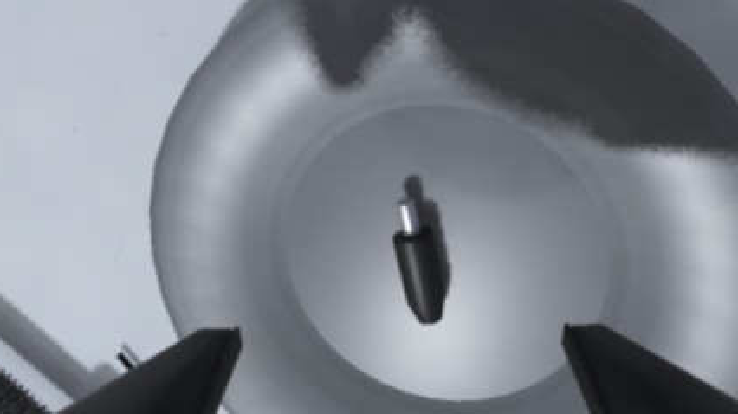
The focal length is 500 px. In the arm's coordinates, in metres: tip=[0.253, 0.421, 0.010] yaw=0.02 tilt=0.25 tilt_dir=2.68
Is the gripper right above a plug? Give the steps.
Plug: pixel (418, 265)
Spot straight below the gripper: (441, 225)
Gap right in the picture ≈ -0.005 m
Gap up in the picture ≈ -0.008 m
Picture right, in the arm's axes = (cos(yaw), sin(yaw)) = (cos(0.02), sin(0.02)) = (1.000, 0.020)
Picture up, in the arm's axes = (-sin(yaw), cos(yaw)) = (-0.020, 1.000)
Move = gap right × picture right + gap up × picture up = -0.005 × (1.000, 0.020) + (-0.008) × (-0.020, 1.000) = (-0.005, -0.008) m
Target = tip + move = (0.253, 0.421) + (-0.005, -0.008) = (0.248, 0.413) m
Distance to move = √((-0.005)² + (-0.008)²) = 0.009 m
Lined up (within 0.02 m)? 0.009 < 0.02, so yes
